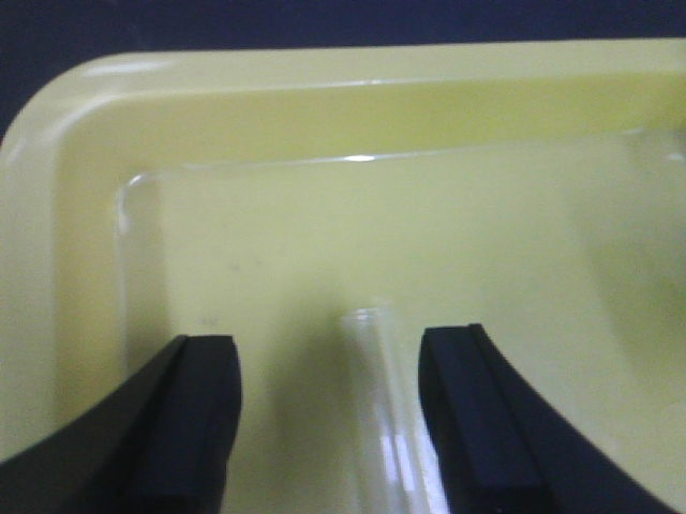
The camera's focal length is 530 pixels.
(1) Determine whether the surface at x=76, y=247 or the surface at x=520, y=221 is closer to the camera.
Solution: The surface at x=76, y=247.
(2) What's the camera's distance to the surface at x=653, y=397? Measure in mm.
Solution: 188 mm.
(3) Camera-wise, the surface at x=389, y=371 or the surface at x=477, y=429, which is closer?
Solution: The surface at x=477, y=429.
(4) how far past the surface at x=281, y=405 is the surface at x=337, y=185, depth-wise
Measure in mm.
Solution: 27 mm.
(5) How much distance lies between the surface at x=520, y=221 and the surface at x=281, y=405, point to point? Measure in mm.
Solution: 111 mm.
